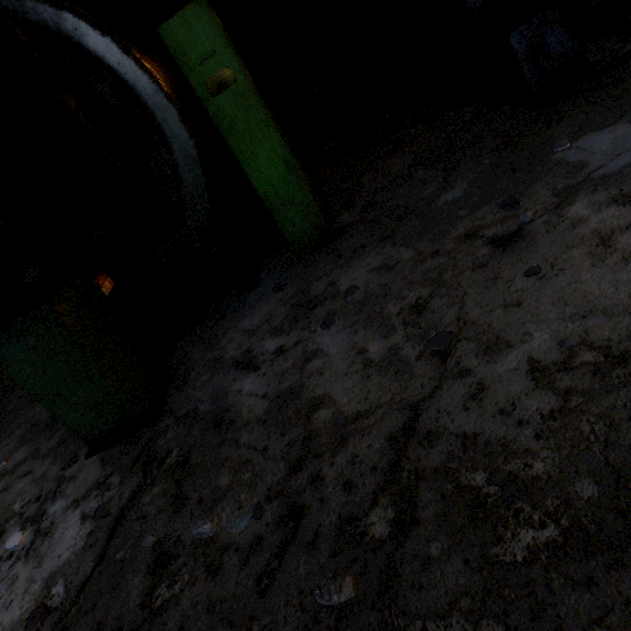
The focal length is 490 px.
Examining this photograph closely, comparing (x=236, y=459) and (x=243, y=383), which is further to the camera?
(x=243, y=383)

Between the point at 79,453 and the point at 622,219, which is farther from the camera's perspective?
the point at 79,453

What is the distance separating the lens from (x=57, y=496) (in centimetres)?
404

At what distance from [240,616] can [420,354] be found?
1.80 meters

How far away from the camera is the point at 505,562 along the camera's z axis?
75.7 inches

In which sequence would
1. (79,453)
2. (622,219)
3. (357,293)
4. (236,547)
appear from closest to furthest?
(236,547)
(622,219)
(357,293)
(79,453)

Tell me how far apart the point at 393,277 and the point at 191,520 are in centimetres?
239

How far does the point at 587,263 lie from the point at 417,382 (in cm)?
122

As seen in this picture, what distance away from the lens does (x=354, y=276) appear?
4442 mm

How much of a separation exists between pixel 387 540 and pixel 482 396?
916mm

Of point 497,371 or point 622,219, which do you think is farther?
point 622,219

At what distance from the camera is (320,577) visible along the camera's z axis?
2.24 metres

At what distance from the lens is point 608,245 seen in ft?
10.2

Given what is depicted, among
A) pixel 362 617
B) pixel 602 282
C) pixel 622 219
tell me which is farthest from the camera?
pixel 622 219

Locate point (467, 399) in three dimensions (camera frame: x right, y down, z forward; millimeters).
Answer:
(806, 461, 2680)

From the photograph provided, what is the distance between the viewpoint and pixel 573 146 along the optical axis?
427 centimetres

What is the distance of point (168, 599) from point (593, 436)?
2.29 meters

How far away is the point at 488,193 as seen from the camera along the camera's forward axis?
439 centimetres

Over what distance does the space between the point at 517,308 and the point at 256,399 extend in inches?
74.9

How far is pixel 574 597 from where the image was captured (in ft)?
5.66

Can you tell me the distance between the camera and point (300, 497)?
2.69 metres

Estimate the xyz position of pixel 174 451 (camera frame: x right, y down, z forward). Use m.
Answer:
(-1.09, 1.06, 3.68)

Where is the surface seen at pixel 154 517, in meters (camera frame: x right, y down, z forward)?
(-1.09, 1.37, 3.17)
